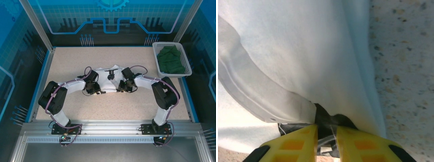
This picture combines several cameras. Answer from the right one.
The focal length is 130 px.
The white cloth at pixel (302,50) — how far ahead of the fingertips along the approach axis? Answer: 0.3in.
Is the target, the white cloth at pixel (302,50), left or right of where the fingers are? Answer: Left.
